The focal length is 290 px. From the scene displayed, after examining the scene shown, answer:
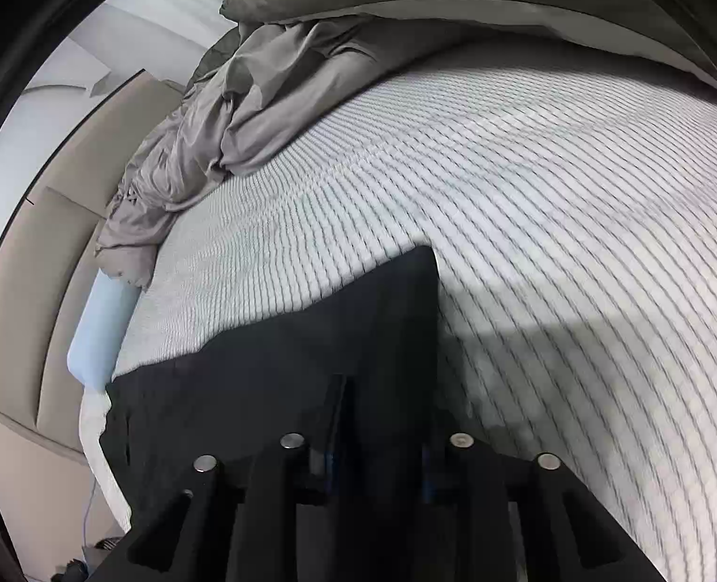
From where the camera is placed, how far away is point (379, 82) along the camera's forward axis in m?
0.386

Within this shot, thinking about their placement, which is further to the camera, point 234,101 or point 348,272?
point 234,101

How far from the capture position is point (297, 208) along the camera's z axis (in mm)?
295

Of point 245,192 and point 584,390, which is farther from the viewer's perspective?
point 245,192

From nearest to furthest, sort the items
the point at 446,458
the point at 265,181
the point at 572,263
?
the point at 446,458
the point at 572,263
the point at 265,181

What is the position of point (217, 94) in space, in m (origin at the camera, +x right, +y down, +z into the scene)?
(-0.266, -0.371, 0.399)

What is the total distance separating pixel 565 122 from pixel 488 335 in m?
0.193

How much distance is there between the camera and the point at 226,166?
0.508 meters

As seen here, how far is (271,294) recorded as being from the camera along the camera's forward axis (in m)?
0.242

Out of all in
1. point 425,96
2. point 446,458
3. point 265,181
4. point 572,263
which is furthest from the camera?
point 265,181

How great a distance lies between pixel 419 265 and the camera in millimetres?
162

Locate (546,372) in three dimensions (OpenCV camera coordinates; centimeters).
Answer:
(8.3, 3.5, 10.5)

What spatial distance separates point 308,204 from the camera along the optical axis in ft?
0.937

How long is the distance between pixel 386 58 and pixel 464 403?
18.55 inches

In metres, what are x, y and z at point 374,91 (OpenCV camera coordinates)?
(0.021, -0.311, 0.371)

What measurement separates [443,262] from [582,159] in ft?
0.425

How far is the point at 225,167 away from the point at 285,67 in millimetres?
256

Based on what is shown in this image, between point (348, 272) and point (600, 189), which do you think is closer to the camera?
point (600, 189)

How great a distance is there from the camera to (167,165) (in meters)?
0.526

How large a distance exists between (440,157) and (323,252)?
12.5 centimetres

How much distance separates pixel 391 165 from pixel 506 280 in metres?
0.158

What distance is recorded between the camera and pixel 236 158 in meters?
0.466

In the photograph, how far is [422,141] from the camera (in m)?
0.237
